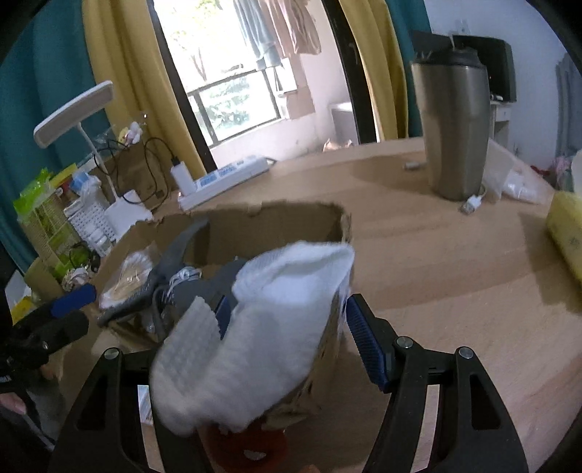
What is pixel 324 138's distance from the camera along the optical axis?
7.923 feet

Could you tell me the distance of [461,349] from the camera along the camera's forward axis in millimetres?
61

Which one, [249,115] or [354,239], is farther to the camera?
[249,115]

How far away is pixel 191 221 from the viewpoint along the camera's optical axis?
0.675 ft

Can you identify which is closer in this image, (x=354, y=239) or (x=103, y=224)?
(x=354, y=239)

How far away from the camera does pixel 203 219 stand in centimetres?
19.7

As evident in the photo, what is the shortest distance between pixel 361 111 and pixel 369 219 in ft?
3.42

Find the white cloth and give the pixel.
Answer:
(262, 328)

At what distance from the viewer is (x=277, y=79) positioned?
6.369 feet

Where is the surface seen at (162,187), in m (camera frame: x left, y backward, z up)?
(0.310, -0.484, 0.125)

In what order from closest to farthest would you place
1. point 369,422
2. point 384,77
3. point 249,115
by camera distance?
point 369,422 → point 384,77 → point 249,115

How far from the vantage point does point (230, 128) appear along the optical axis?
2.10 m

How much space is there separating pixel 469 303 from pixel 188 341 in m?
0.18

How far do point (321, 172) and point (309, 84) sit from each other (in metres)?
2.26

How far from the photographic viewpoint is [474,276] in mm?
133

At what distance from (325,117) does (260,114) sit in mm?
731

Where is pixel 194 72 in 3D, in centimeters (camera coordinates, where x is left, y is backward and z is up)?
(89.9, -159.0, 160.0)

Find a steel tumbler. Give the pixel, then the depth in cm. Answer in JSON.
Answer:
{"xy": [455, 127], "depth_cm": 15.2}

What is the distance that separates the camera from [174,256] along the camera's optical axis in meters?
0.16
